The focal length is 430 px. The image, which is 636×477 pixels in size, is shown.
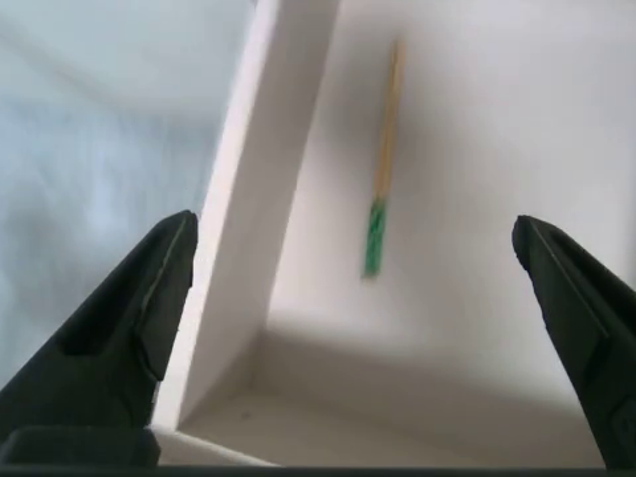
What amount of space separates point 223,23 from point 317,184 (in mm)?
173

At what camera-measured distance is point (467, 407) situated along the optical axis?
406 mm

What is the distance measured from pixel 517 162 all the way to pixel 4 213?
3.660 feet

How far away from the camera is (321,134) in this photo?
446 mm

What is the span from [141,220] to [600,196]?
846mm

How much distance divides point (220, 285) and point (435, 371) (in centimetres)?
22.4

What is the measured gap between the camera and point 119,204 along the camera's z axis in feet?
3.133

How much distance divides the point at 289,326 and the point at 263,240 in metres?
0.102

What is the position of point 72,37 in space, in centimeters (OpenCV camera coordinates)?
(-28.4, -23.2, 49.7)

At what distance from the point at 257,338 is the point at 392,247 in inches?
6.42

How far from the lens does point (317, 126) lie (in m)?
0.446

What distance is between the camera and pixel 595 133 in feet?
1.290

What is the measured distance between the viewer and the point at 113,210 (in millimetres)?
958

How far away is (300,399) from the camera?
43.4 centimetres

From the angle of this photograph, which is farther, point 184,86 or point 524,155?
point 184,86

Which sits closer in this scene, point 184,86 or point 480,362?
point 480,362

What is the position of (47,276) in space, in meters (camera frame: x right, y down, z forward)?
(-0.618, 0.086, 0.985)

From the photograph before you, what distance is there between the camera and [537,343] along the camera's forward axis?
0.401m

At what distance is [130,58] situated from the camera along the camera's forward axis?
520mm

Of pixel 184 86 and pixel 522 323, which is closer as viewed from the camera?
pixel 522 323

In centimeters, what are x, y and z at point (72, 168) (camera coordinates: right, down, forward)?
(-56.4, -16.0, 99.0)
